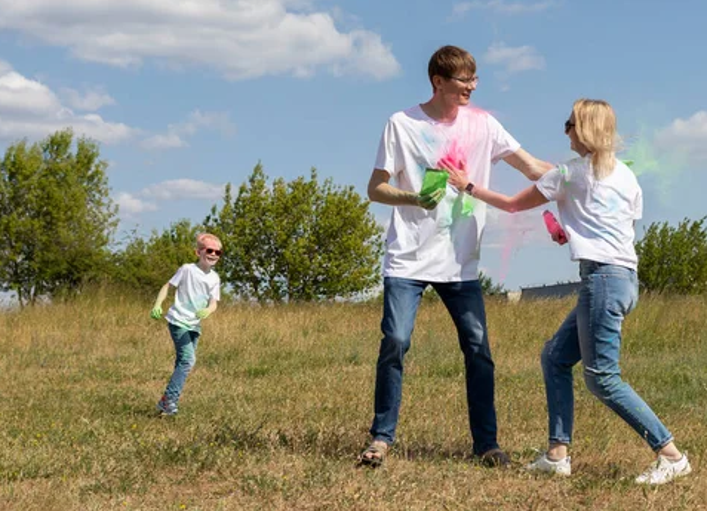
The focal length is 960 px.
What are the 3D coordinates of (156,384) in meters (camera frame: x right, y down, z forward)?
(-2.48, 1.62, 12.12)

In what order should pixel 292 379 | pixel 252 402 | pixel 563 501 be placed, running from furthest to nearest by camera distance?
pixel 292 379
pixel 252 402
pixel 563 501

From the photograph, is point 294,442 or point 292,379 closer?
point 294,442

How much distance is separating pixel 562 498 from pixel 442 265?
1.53m

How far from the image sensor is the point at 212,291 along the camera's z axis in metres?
9.53

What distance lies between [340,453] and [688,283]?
38748 millimetres

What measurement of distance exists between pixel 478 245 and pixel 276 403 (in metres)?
4.04

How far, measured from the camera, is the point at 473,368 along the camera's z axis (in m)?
6.07

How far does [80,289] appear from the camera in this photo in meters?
22.6

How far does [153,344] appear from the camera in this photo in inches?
666

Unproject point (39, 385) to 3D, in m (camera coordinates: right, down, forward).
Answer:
(-3.88, 1.61, 11.95)

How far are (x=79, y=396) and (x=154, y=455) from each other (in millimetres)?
4690

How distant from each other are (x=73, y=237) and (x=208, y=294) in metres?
37.8

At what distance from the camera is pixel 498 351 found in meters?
14.7

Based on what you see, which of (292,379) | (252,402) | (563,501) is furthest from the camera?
(292,379)

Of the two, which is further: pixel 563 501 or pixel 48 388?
pixel 48 388

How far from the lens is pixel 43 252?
45316mm

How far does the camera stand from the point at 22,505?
531 centimetres

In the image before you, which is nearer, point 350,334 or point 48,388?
point 48,388

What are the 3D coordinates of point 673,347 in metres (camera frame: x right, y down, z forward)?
(5.02, 1.44, 14.85)

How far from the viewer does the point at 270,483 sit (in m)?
5.43

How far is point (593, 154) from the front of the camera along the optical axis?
5.38 metres

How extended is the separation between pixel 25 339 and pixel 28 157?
30.7 metres
